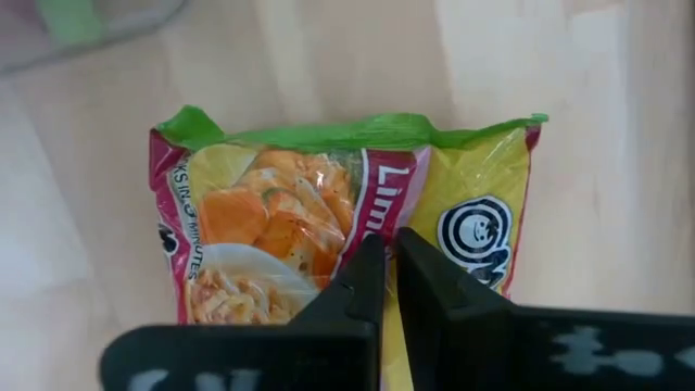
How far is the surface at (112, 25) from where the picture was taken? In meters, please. 0.099 m
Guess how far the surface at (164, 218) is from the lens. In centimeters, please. 9.8 cm
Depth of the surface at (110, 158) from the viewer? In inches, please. 4.2 in
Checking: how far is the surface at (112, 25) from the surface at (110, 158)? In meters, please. 0.038 m
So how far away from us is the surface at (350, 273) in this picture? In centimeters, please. 7.9 cm
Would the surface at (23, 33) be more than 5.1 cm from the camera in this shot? yes
